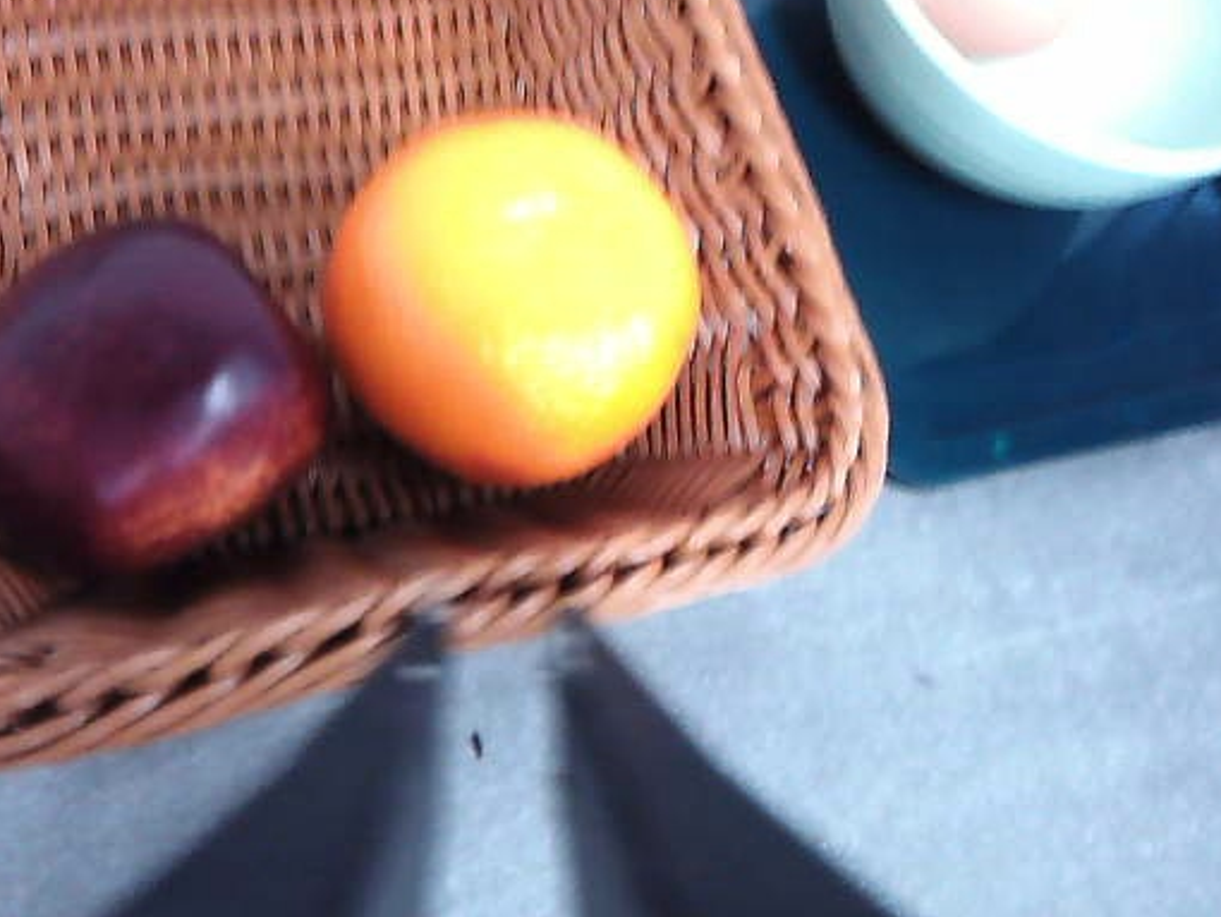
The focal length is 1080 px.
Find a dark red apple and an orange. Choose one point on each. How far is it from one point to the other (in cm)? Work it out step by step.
Dark red apple: at (135, 396), depth ≈ 18.2 cm
Orange: at (513, 269), depth ≈ 20.2 cm
Offset across the image ≈ 6.7 cm
Depth offset = 20.2 - 18.2 = 2.0 cm
Distance = √(offset across the image² + depth offset²) = √(6.7² + 2.0²) = 7.0 cm
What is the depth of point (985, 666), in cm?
26.9
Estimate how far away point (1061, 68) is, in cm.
32.9
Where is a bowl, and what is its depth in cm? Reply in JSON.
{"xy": [1119, 113], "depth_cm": 31.5}
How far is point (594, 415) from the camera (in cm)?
20.4
